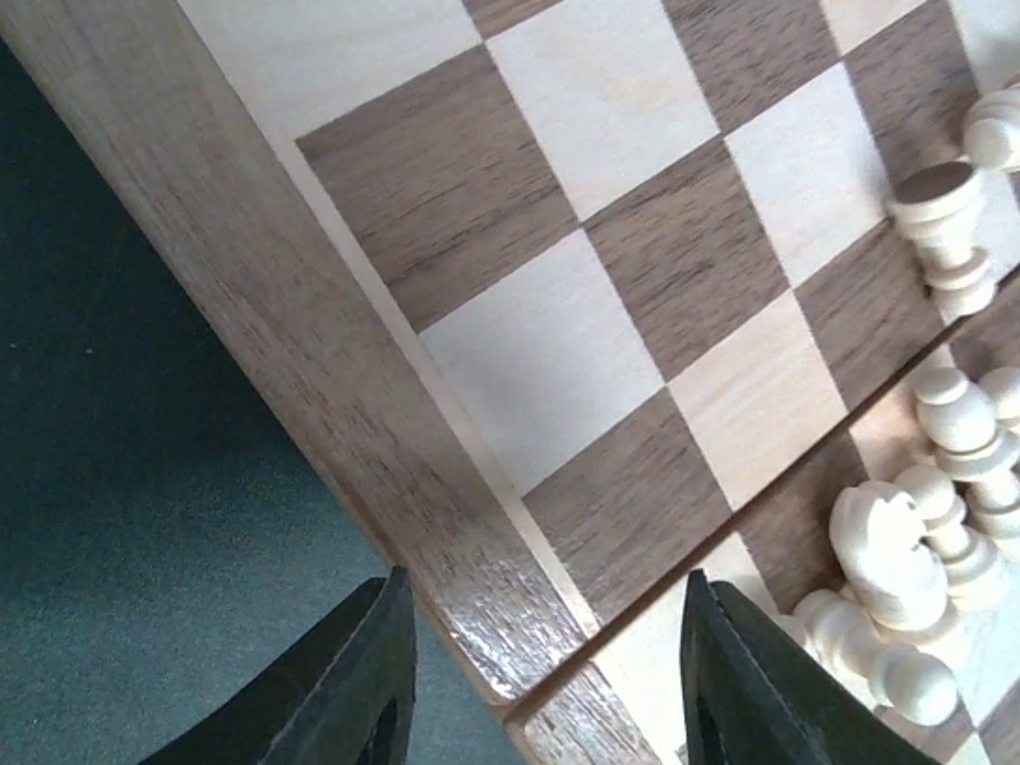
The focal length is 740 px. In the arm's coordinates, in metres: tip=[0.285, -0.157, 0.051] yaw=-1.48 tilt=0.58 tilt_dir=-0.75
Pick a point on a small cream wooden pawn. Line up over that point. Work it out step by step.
Small cream wooden pawn: at (908, 679)
Where the gripper would land: (498, 573)
Error right in the picture ≈ 0.063 m
Error up in the picture ≈ -0.020 m
Picture right, in the arm's axes = (cos(yaw), sin(yaw)) = (cos(-1.48), sin(-1.48)) = (0.091, -0.996)
Picture up, in the arm's axes = (-sin(yaw), cos(yaw)) = (0.996, 0.091)
Move = error right · picture right + error up · picture up = 0.063 · (0.091, -0.996) + (-0.020) · (0.996, 0.091) = (-0.014, -0.065) m
Target = tip + move = (0.285, -0.157) + (-0.014, -0.065) = (0.271, -0.222) m
Distance to move = √((-0.014)² + (-0.065)²) = 0.066 m
Lined up before moving (within 0.02 m)? 0.066 ≥ 0.02, so no
